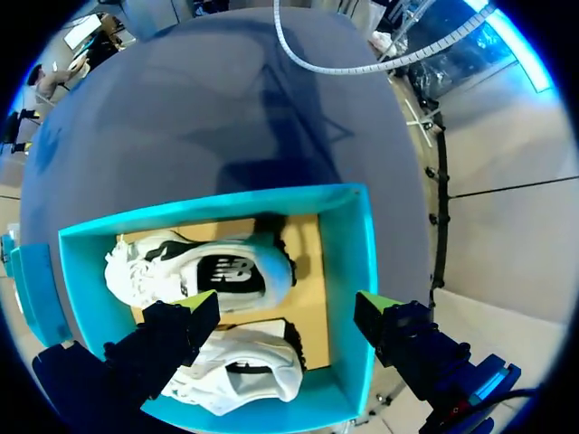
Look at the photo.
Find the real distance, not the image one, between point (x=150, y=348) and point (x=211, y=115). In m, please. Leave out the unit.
0.33

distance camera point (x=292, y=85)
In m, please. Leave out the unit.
0.29

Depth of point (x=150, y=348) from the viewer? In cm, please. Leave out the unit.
4

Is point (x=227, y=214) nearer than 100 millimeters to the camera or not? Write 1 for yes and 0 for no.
0

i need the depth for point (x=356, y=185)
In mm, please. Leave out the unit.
144

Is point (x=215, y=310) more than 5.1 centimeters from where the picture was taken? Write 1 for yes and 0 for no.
1

